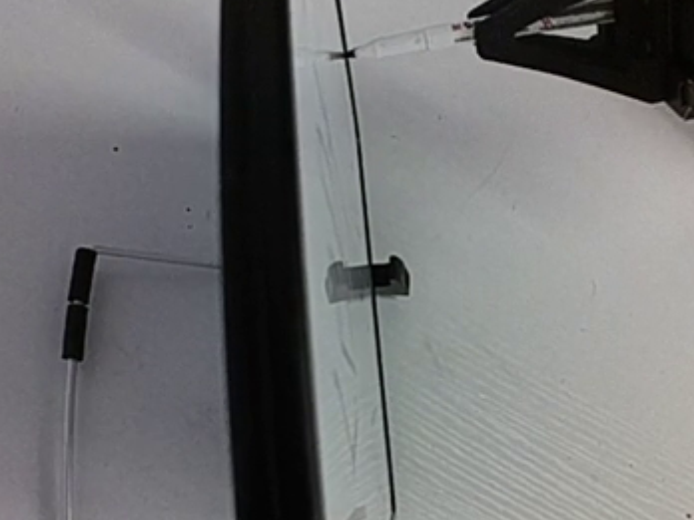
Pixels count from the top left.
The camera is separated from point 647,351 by 412mm.
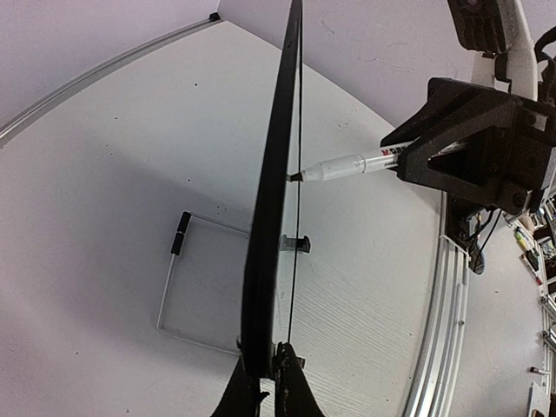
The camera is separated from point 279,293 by 362mm.
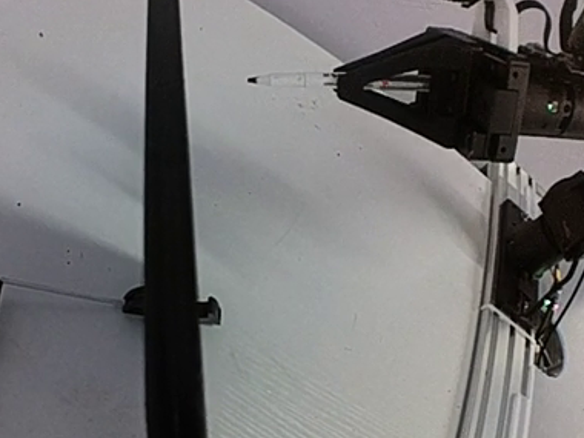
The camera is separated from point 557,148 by 741mm.
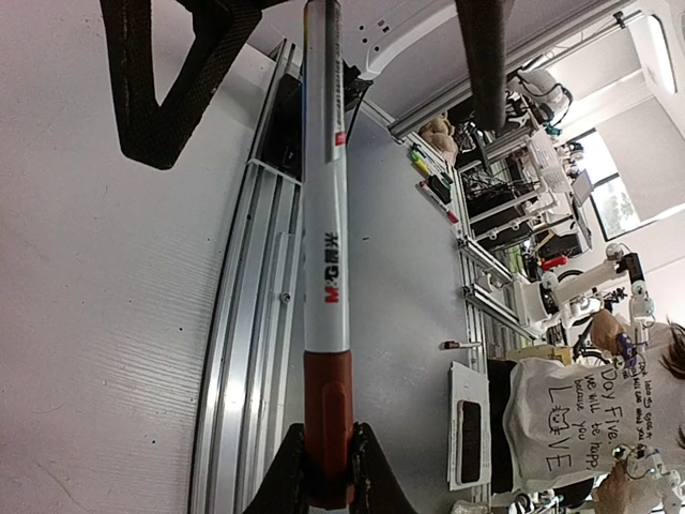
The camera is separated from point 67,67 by 314mm.
